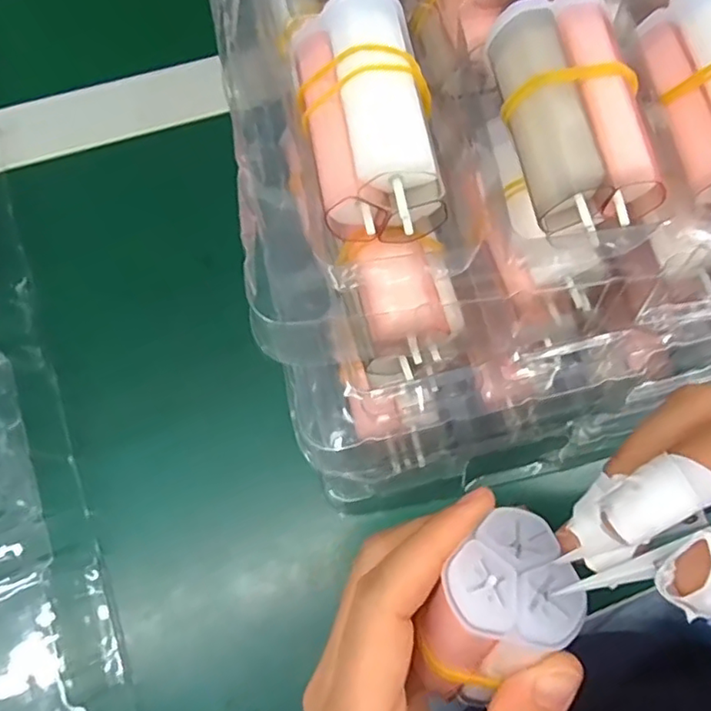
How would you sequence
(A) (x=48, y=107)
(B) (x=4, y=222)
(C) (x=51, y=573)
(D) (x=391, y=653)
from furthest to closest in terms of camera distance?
1. (A) (x=48, y=107)
2. (B) (x=4, y=222)
3. (C) (x=51, y=573)
4. (D) (x=391, y=653)

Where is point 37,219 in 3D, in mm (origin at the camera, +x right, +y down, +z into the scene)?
(-156, -68, 309)

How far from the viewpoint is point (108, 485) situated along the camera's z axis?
0.27 m

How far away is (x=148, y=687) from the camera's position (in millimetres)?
243

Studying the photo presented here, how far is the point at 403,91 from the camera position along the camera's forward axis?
15.7 centimetres

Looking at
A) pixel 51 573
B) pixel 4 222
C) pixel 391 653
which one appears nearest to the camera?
pixel 391 653

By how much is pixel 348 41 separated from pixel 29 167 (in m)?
0.22

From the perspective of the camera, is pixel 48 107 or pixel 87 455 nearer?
pixel 87 455

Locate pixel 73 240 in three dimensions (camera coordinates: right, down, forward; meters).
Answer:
(-0.140, -0.058, 0.311)

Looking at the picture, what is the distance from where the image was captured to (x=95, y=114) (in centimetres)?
34.2

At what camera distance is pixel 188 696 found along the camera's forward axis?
24.2 centimetres

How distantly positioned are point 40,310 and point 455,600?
236 millimetres

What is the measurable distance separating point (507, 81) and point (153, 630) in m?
0.24

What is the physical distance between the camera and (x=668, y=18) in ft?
0.57

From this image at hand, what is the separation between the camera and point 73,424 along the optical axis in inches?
10.84

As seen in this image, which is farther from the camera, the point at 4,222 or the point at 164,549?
the point at 4,222

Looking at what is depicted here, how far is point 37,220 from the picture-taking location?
30.8 cm

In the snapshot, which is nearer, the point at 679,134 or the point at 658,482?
the point at 658,482

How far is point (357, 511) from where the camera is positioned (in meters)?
0.26

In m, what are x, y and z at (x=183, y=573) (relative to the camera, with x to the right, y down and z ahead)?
(-0.069, 0.089, 0.256)

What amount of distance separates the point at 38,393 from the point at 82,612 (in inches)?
3.74

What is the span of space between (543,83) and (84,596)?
0.25 m

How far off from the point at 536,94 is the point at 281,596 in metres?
0.21
